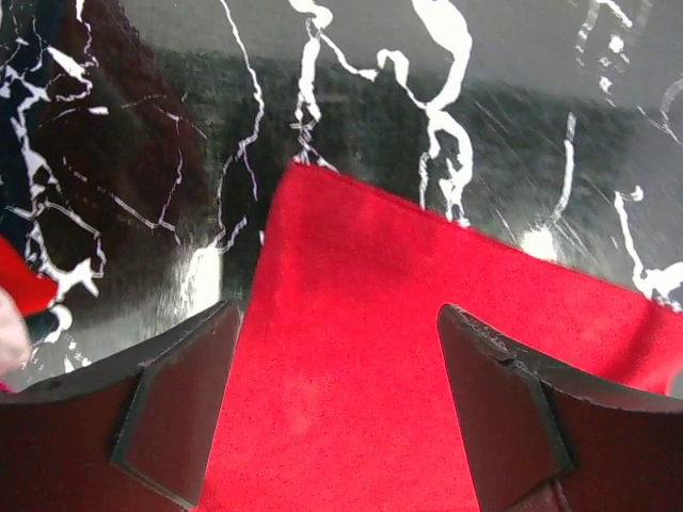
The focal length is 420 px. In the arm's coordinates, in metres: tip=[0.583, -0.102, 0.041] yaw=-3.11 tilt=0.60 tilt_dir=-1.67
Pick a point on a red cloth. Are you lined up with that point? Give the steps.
Red cloth: pixel (337, 420)
Where the gripper would land, going straight down: (334, 295)
Offset right in the picture ~ 0.002 m
Offset up in the picture ~ -0.059 m
Picture right, in the arm's axes = (cos(yaw), sin(yaw)) = (cos(-3.11), sin(-3.11)) = (-1.000, -0.032)
Picture up, in the arm's axes = (-sin(yaw), cos(yaw)) = (0.032, -1.000)
Move = offset right * picture right + offset up * picture up = 0.002 * (-1.000, -0.032) + (-0.059) * (0.032, -1.000) = (-0.004, 0.059) m
New position = tip + move = (0.583, -0.102) + (-0.004, 0.059) = (0.579, -0.043) m
Length of the move = sqrt((-0.004)**2 + 0.059**2) = 0.059 m
Lined up (within 0.02 m)? 0.059 >= 0.02, so no
